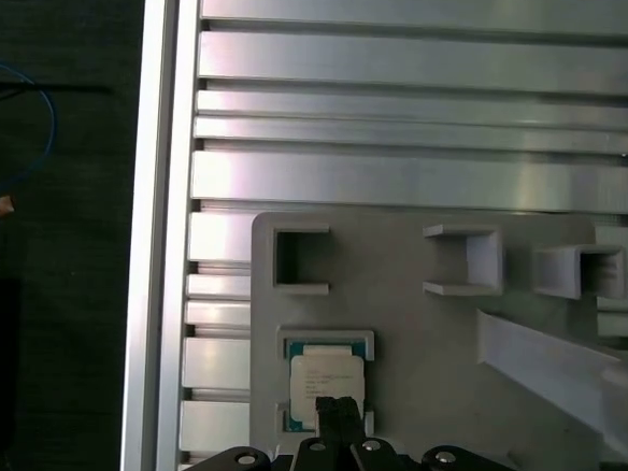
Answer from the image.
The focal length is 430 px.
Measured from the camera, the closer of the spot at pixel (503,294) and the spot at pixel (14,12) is the spot at pixel (503,294).
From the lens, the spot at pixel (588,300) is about 26.4 centimetres away.
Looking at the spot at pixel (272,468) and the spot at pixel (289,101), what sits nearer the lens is the spot at pixel (272,468).
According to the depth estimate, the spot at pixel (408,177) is 27.3 centimetres from the camera.
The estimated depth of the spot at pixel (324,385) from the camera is 24.7 centimetres.
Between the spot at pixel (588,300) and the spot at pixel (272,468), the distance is 24.3 centimetres.
